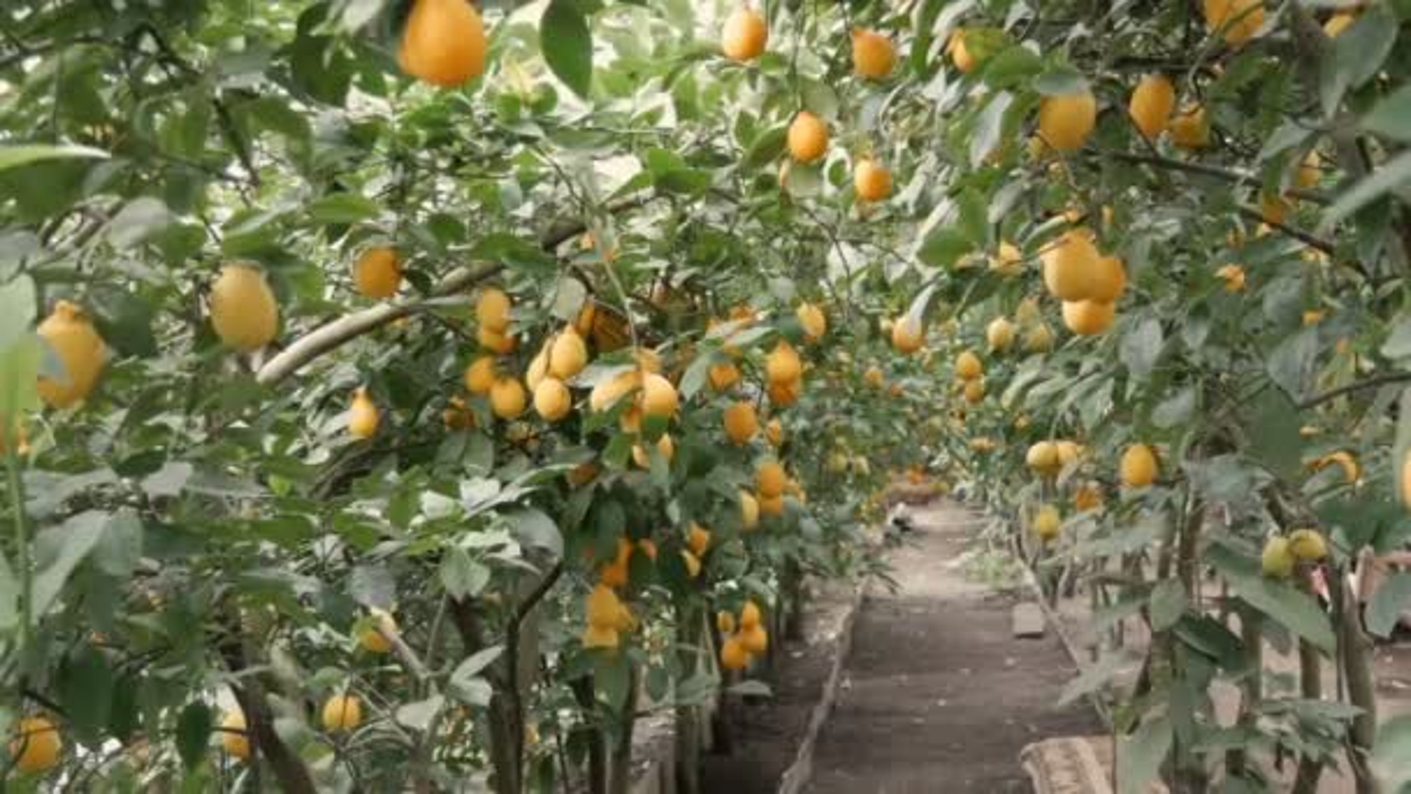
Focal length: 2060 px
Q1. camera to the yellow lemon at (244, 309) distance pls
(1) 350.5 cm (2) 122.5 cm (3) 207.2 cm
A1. 3

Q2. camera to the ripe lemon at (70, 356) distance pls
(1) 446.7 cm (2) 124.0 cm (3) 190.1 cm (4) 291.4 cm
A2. 3

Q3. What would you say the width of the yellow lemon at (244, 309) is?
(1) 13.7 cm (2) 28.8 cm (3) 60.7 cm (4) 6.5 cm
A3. 4

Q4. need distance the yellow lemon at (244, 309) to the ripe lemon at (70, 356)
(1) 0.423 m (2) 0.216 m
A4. 2

